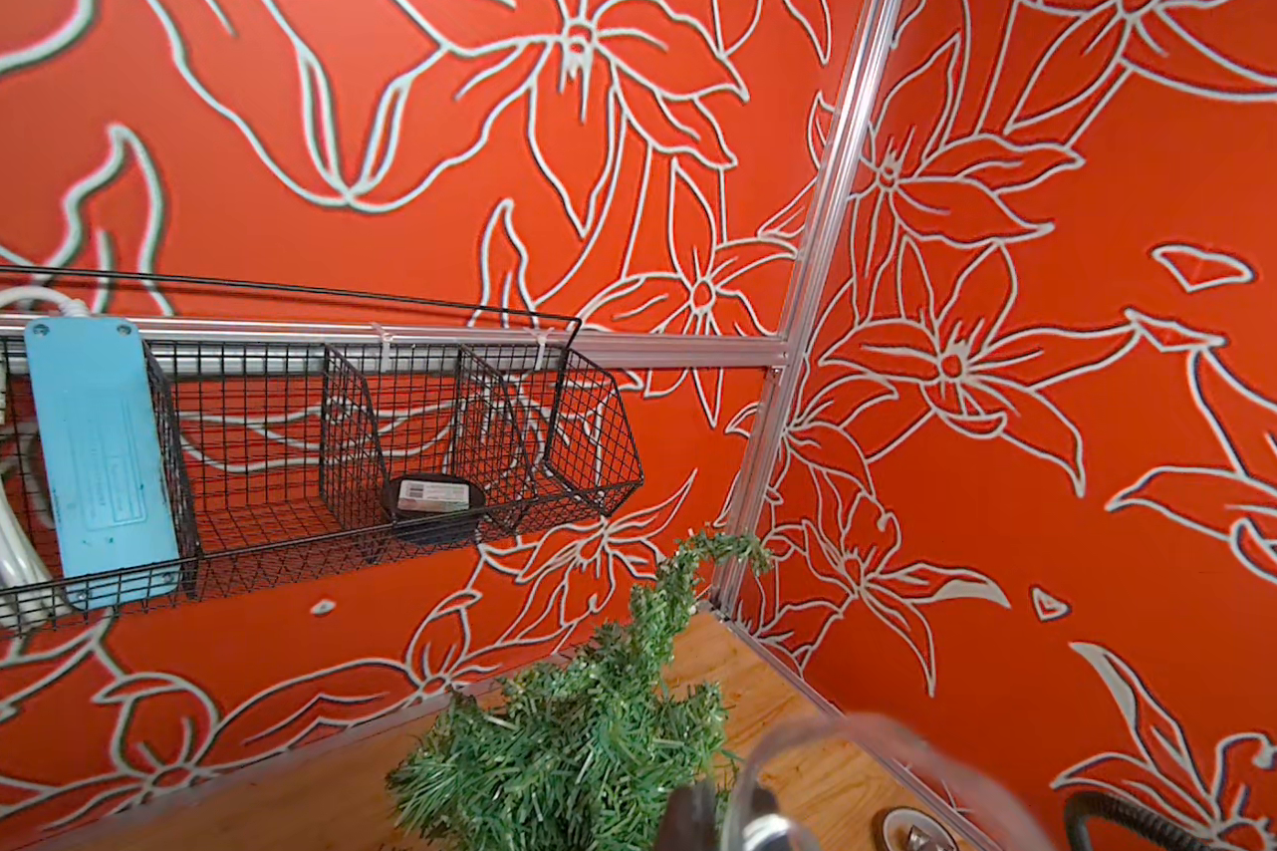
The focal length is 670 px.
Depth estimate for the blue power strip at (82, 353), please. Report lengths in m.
Approx. 0.390 m
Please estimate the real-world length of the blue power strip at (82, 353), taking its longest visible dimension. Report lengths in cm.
Approx. 16.0 cm
